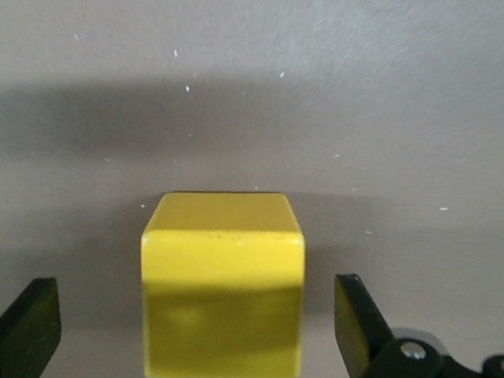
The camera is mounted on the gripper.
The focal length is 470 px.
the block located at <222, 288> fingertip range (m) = 0.017
